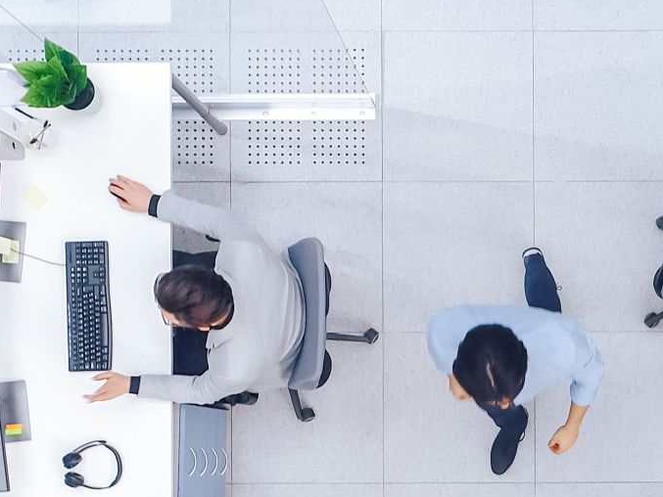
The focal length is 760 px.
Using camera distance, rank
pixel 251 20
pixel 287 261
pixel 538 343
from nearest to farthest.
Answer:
pixel 538 343 < pixel 287 261 < pixel 251 20

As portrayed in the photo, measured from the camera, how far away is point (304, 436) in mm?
3107

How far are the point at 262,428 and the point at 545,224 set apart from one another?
141 centimetres

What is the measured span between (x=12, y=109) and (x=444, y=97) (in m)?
1.57

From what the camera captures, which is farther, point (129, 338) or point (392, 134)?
point (392, 134)

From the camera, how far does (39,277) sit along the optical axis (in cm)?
262

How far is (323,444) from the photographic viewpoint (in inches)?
122

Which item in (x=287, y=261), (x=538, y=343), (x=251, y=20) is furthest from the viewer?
(x=251, y=20)

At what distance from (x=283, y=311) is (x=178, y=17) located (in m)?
1.43

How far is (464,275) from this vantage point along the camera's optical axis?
3.05 m

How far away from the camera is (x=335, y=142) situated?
3138mm

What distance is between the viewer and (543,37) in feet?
10.1

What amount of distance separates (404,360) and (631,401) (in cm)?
92

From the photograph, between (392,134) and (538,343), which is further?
(392,134)

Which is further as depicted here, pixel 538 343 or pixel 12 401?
pixel 12 401

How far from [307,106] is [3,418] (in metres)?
1.55

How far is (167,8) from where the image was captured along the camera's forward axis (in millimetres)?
3057

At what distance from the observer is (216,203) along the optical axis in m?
3.21

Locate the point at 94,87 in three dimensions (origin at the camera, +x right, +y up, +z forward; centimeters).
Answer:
(-75, 52, 261)

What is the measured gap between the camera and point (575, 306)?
9.77 ft

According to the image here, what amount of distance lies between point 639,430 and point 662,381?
220 millimetres

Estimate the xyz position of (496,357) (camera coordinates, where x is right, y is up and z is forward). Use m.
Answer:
(0.39, -0.26, 1.78)

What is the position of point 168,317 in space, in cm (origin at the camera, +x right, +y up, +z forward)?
(-44, -19, 219)
